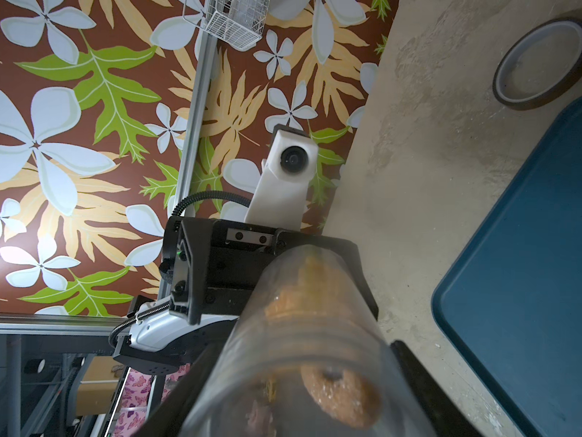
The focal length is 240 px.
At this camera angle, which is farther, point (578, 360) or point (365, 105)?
point (365, 105)

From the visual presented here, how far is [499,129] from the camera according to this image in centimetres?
32.0

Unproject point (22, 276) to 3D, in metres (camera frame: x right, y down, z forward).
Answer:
(-0.645, 0.129, 0.621)

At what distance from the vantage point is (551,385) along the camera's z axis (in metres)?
0.232

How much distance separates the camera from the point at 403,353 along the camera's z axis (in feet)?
0.277

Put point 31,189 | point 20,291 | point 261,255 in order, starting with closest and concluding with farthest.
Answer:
point 261,255, point 31,189, point 20,291

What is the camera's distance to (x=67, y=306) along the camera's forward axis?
673 millimetres

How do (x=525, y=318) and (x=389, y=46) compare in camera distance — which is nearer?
(x=525, y=318)

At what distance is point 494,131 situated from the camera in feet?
1.063

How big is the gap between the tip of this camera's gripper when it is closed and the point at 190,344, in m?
0.422

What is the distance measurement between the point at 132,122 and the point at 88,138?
0.095m

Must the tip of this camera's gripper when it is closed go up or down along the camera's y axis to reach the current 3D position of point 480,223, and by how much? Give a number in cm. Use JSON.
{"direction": "up", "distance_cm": 4.5}

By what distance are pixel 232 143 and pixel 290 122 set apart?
0.539 feet

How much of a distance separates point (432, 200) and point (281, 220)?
311 mm

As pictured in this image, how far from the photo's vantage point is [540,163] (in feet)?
0.878

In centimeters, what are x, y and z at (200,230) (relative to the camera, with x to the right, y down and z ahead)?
(-6.0, 0.7, 16.7)

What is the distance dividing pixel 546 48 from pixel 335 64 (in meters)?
0.456

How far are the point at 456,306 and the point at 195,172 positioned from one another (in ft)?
2.012

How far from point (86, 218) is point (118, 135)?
0.208 metres

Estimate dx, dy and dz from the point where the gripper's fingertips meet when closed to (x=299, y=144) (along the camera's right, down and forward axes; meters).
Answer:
(0.002, -0.103, 0.092)

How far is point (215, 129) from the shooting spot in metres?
0.625

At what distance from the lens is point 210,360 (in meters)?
0.085

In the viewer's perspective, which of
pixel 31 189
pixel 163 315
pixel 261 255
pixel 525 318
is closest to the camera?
pixel 261 255

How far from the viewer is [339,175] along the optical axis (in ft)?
2.505

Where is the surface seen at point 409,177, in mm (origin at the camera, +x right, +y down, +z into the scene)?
(227, -73, 456)

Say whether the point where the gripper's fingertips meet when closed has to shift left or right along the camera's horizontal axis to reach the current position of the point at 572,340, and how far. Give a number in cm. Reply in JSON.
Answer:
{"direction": "right", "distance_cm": 26.6}

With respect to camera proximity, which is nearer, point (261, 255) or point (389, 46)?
point (261, 255)
